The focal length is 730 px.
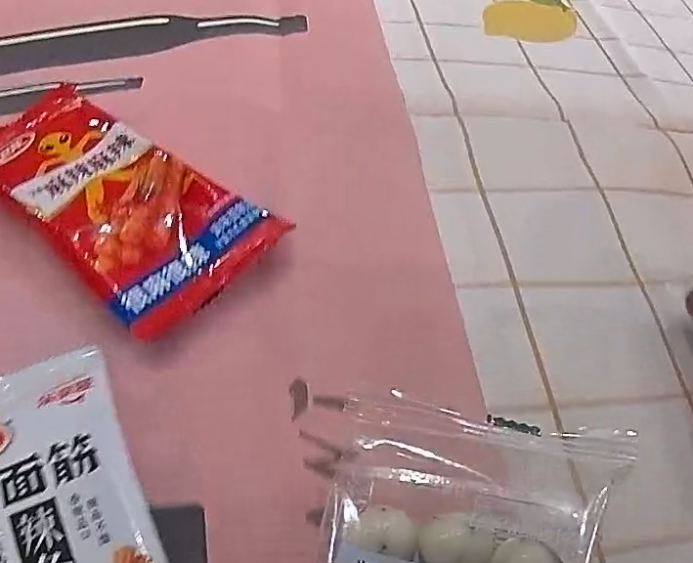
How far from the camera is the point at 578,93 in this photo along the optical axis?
1.090 feet

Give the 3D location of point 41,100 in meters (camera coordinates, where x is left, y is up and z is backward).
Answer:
(0.131, 0.082, -0.288)

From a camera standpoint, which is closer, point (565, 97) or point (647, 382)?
point (647, 382)

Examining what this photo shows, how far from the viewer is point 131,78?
31.5 cm

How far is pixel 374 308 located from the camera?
233mm

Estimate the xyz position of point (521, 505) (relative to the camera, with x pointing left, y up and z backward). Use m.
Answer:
(-0.036, -0.046, -0.143)

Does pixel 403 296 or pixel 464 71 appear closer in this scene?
pixel 403 296

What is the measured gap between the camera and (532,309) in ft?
0.779

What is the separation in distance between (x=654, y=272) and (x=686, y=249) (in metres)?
0.023

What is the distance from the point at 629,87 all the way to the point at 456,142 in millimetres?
117

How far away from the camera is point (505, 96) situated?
0.322 m

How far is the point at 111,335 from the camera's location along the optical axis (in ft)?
0.720

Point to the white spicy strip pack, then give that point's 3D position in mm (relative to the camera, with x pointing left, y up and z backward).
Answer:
[32,499], at (84, -53, -172)

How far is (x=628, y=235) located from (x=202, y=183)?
159mm

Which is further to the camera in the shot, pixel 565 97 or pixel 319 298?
pixel 565 97

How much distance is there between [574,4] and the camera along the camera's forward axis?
405mm

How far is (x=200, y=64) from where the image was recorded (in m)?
0.324

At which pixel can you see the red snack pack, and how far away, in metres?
(115, 206), 0.243 metres

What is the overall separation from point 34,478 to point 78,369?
0.119 ft
